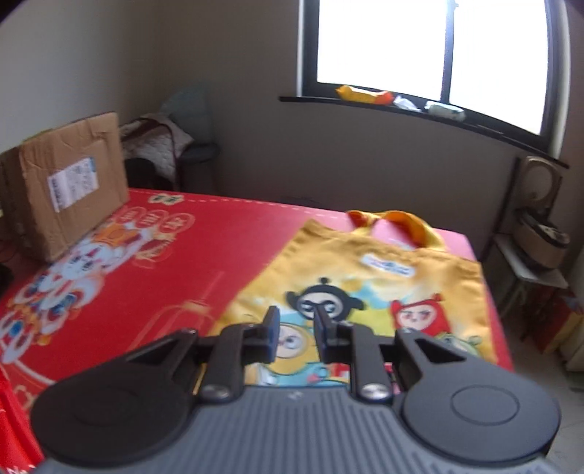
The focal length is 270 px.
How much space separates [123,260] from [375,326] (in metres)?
0.416

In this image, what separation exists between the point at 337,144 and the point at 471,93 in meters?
0.799

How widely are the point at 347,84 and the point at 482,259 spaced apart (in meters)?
1.216

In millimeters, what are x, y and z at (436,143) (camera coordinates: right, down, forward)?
(671, -512, 1083)

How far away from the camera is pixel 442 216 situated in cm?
125.7

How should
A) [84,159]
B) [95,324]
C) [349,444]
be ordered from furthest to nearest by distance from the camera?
[84,159], [95,324], [349,444]

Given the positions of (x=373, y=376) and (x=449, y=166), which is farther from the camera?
(x=449, y=166)

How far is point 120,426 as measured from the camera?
0.040 m

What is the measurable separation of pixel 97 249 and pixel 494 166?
158.5 centimetres

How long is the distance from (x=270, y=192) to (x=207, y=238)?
99.0 cm

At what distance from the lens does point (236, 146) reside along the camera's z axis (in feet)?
4.319

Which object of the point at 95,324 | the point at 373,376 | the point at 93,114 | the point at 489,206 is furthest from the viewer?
the point at 489,206

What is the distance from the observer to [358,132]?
3.790ft

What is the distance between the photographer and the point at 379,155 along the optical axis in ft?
3.892

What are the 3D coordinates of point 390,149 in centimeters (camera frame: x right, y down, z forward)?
(45.2, -48.1, 115.9)

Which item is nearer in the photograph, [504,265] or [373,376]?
[373,376]

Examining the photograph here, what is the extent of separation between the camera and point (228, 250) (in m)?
0.441

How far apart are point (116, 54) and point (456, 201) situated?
1.926m

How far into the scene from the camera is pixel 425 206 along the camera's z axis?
125.6cm

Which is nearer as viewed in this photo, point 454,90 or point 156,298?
point 156,298

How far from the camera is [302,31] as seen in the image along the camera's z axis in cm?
99.5

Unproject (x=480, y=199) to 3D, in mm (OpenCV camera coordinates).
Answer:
(970, -269, 1150)

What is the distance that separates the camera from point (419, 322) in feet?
1.009
